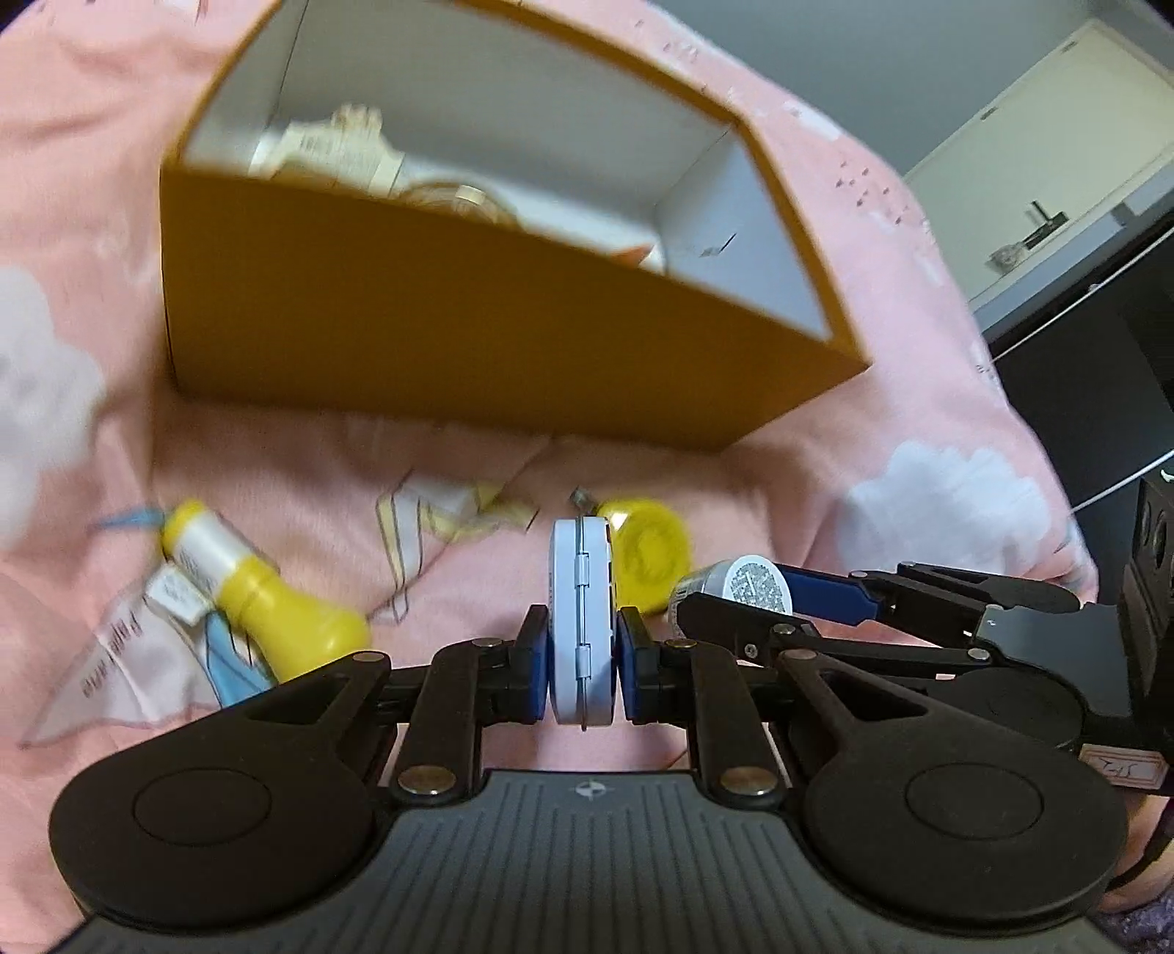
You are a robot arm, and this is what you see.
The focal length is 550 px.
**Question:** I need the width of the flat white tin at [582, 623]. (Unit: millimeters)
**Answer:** Approx. 16 mm.

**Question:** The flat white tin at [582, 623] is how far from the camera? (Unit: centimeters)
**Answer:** Approx. 12.8 cm.

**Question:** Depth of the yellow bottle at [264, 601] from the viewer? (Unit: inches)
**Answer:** Approx. 5.9 in.

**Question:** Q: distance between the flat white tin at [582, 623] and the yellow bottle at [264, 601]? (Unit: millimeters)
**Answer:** Approx. 104 mm.

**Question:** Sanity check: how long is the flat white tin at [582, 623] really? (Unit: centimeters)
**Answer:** Approx. 5.4 cm.

